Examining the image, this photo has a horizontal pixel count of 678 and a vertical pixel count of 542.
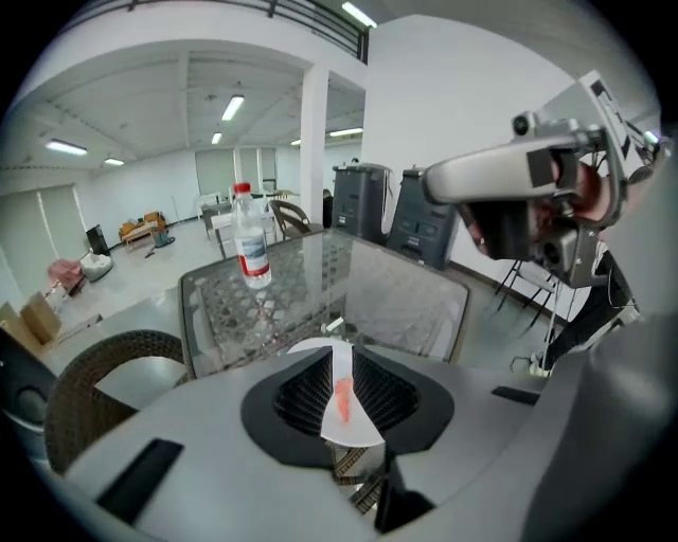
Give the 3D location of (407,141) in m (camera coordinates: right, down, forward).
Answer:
(0.857, -1.648, 1.633)

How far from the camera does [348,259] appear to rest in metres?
0.51

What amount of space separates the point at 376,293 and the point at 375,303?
3.4cm

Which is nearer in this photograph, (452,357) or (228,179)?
(452,357)

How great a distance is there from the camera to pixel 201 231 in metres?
3.31

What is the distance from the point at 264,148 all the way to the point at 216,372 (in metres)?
6.57

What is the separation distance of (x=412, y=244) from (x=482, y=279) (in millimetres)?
1224

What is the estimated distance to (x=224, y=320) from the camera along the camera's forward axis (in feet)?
0.90

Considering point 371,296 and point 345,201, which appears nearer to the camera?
point 371,296

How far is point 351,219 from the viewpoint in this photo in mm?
1750

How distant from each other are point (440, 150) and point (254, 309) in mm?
2294

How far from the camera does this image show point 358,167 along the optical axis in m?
1.43

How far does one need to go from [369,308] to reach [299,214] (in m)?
1.53

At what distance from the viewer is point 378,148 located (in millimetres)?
1935

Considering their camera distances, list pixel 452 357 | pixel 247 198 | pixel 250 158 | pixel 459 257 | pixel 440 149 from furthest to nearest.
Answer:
pixel 250 158 > pixel 459 257 > pixel 440 149 > pixel 247 198 > pixel 452 357

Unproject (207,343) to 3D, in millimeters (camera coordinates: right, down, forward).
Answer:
(-240, 133, 225)

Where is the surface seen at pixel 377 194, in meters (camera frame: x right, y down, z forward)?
(0.407, -0.825, 1.622)

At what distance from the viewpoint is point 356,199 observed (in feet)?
5.27

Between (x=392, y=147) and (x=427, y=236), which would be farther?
(x=392, y=147)

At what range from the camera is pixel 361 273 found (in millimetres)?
450

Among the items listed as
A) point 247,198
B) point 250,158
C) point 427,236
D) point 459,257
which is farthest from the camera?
point 250,158

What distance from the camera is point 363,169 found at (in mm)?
1425

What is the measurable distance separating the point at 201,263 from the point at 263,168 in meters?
4.45
